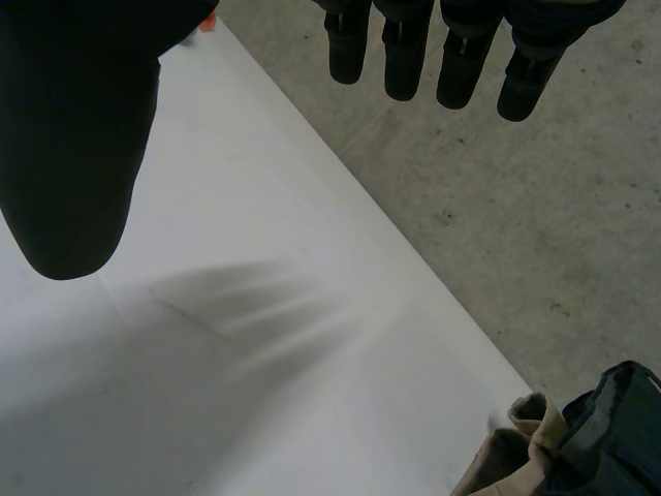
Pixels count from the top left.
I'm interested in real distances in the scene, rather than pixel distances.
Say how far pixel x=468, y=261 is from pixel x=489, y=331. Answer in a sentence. The distance from pixel x=468, y=261 to pixel x=489, y=331 is 11.2 centimetres.
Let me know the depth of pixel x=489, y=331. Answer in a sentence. The z-distance from the camera to pixel x=489, y=331 is 63.0 centimetres.
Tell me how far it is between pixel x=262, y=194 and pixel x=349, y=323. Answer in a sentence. Going straight from pixel x=262, y=194 to pixel x=349, y=323 covers 14.4 centimetres.
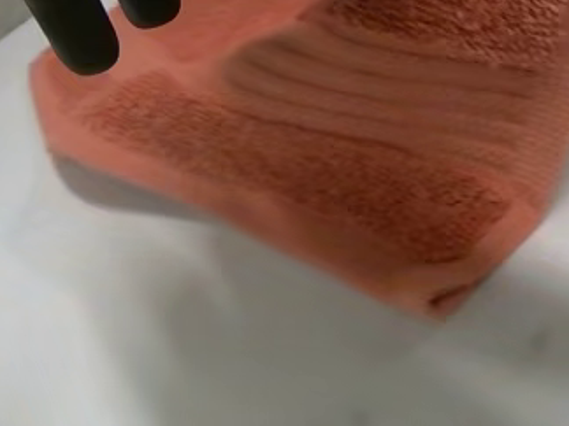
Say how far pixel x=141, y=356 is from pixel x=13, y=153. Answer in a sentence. The distance from pixel x=141, y=356 to pixel x=13, y=153 is 20.1 centimetres.
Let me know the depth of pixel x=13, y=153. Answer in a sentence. The z-distance from the camera to pixel x=13, y=153 is 36.3 centimetres.
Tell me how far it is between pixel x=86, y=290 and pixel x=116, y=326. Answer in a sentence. Going straight from pixel x=86, y=290 to pixel x=116, y=326 covers 2.7 centimetres.
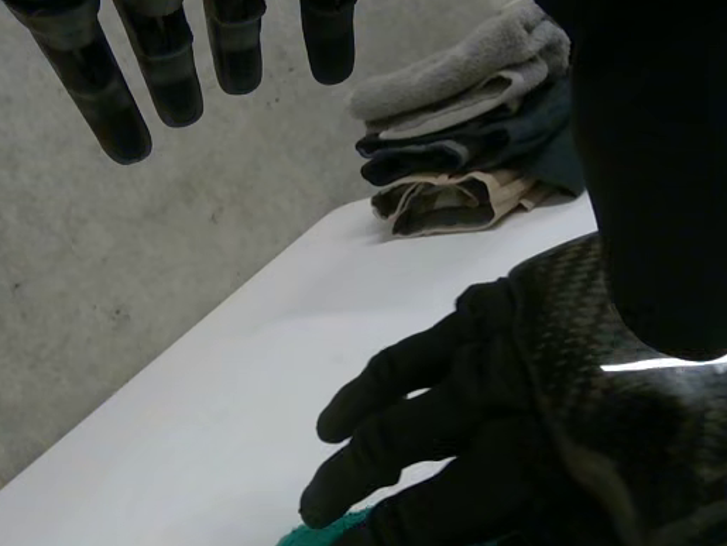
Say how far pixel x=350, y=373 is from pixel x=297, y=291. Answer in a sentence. The distance from pixel x=350, y=373 to pixel x=297, y=291 is 25.4 centimetres.
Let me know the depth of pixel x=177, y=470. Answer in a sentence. The z-distance from the camera to pixel x=177, y=470 is 42.4 centimetres.
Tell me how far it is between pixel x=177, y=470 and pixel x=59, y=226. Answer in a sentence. Going straight from pixel x=177, y=470 to pixel x=59, y=226 covers 36.8 centimetres.
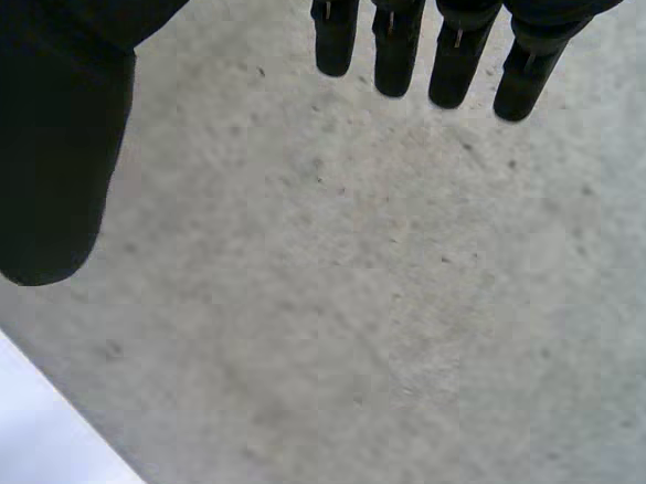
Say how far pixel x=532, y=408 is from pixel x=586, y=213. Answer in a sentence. The distance from pixel x=532, y=408 to pixel x=586, y=213 is 26.3 centimetres.
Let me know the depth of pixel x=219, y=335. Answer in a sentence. The z-distance from the camera to pixel x=219, y=335 is 51.6 centimetres.
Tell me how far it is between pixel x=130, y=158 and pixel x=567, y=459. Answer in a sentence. Going straight from pixel x=130, y=158 to pixel x=567, y=459 covers 66.6 centimetres.
